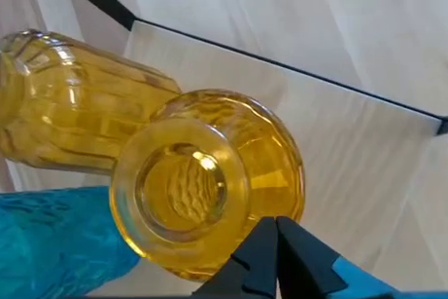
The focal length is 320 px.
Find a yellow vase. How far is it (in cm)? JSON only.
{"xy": [209, 170], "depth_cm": 11.3}
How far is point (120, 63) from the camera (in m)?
0.146
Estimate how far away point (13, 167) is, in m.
0.290
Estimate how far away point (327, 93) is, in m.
0.178
